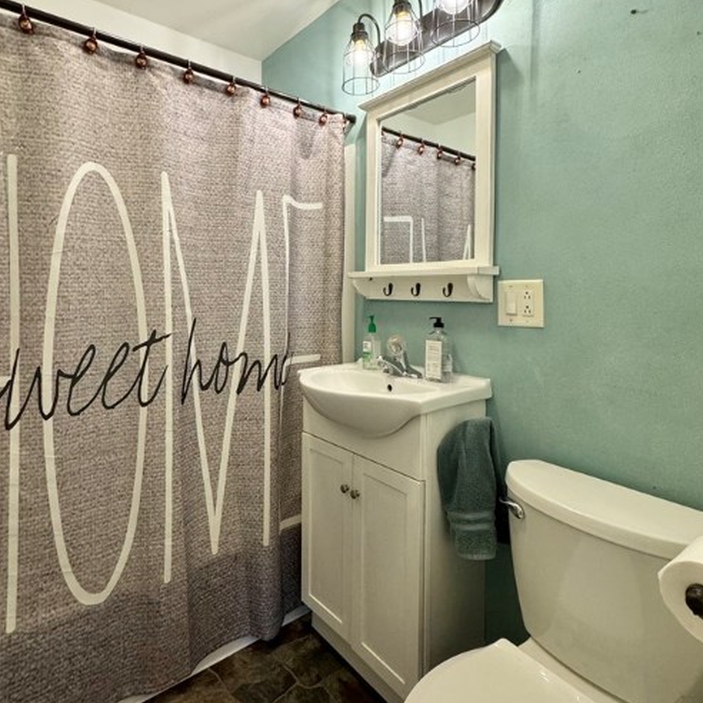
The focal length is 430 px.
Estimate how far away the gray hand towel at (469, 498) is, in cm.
112.1
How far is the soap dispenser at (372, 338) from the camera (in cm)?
164.0
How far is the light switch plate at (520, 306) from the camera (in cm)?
119.6
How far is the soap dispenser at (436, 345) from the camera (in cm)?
135.1
